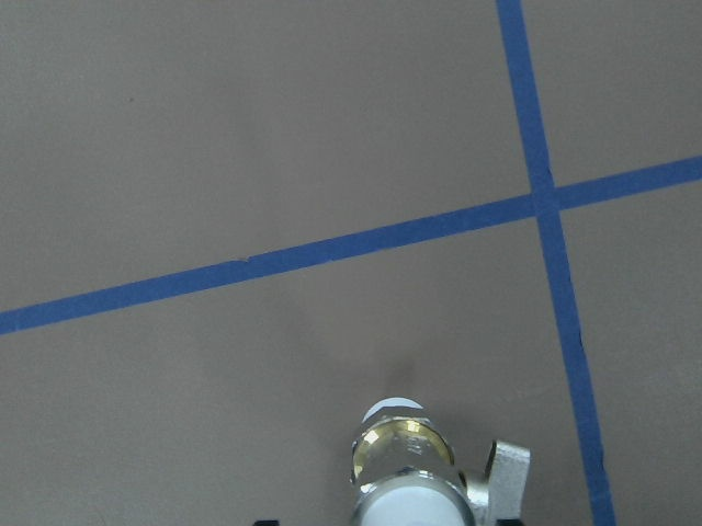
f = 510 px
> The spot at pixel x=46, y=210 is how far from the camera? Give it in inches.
Roughly 9.0 inches from the viewpoint.
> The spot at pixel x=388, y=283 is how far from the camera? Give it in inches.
Roughly 9.0 inches from the viewpoint.
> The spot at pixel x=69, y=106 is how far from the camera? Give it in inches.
Roughly 8.8 inches from the viewpoint.
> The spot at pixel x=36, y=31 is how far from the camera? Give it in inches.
Roughly 8.7 inches from the viewpoint.
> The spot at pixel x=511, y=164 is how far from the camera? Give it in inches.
Roughly 8.7 inches from the viewpoint.
